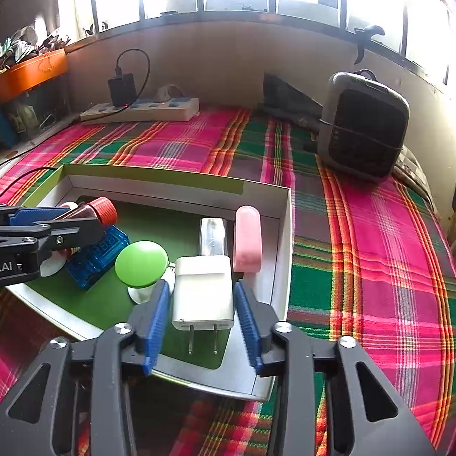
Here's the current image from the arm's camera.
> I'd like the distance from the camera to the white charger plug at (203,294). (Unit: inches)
~4.4 inches
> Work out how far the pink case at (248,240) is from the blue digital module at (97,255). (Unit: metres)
~0.110 metres
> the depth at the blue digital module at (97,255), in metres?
~0.154 metres
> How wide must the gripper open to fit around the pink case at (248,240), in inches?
~0.7 inches
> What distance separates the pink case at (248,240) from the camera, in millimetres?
~144 millimetres
